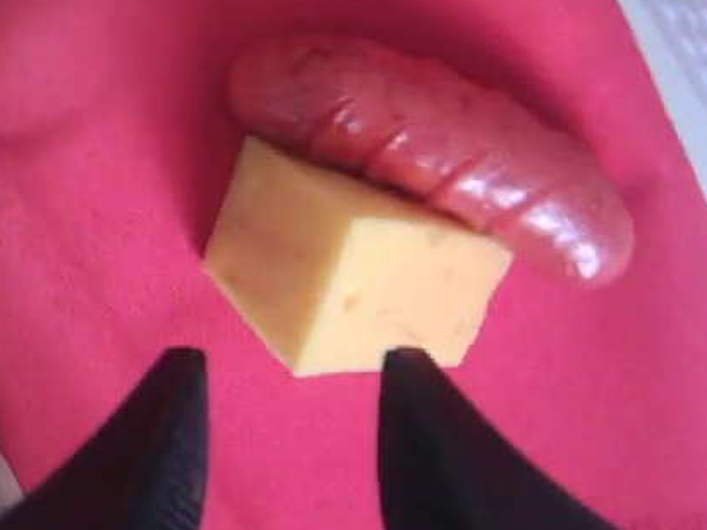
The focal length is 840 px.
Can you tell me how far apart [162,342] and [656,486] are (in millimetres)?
131

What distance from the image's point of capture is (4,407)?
19.0 centimetres

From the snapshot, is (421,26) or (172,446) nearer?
(172,446)

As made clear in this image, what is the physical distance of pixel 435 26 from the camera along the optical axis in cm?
18.3

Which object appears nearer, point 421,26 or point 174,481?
point 174,481

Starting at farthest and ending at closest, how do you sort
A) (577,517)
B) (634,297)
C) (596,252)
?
(634,297) → (596,252) → (577,517)

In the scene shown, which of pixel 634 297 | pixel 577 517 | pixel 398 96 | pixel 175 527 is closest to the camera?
pixel 577 517

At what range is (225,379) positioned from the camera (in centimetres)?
20.1

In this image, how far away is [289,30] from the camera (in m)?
0.177

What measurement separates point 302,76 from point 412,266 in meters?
0.043

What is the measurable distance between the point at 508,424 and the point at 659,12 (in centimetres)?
10.4

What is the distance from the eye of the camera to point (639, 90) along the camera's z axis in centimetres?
19.7

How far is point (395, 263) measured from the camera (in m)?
0.166

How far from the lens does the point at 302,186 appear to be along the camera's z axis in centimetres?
16.5

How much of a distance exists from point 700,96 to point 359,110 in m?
0.090

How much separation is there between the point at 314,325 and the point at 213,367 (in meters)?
0.049

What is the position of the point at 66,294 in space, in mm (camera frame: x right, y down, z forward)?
(-64, 7, 186)

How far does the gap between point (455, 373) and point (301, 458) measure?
0.043 m

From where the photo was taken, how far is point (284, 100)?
0.543 ft

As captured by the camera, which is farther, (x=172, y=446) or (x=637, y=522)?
(x=637, y=522)

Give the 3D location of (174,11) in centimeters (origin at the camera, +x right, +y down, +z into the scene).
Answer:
(-3.8, -5.3, 17.2)

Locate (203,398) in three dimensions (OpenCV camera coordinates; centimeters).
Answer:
(-2.1, 1.8, 11.8)

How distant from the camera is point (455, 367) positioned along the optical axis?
0.212 meters
